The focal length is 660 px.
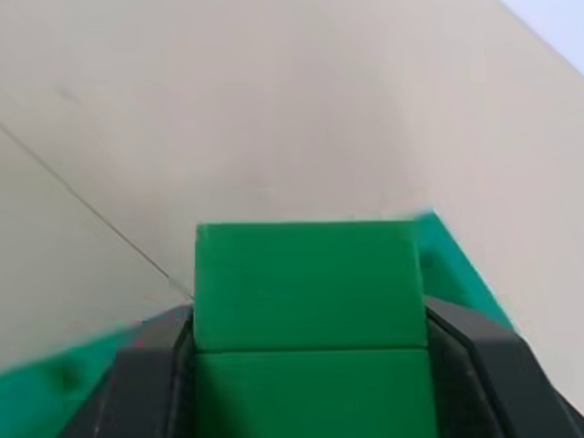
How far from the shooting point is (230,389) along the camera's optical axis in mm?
80

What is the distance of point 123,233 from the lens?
24.3 cm

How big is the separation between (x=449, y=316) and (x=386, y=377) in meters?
0.011

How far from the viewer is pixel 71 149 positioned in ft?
0.828

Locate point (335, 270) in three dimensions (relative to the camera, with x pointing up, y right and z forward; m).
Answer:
(-0.007, 0.006, 0.088)

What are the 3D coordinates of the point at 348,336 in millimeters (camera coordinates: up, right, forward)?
(-15, 7, 83)

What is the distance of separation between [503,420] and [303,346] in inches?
1.07

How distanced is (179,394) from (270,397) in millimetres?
14

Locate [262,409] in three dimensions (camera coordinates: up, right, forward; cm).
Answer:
(-2.3, -0.4, 7.9)

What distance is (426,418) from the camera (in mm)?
79

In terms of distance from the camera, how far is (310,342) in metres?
0.083

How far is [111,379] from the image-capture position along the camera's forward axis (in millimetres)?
70

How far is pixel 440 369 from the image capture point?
0.259ft

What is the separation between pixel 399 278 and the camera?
88 millimetres

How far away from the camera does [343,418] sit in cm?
7.9

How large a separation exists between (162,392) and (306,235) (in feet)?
0.104
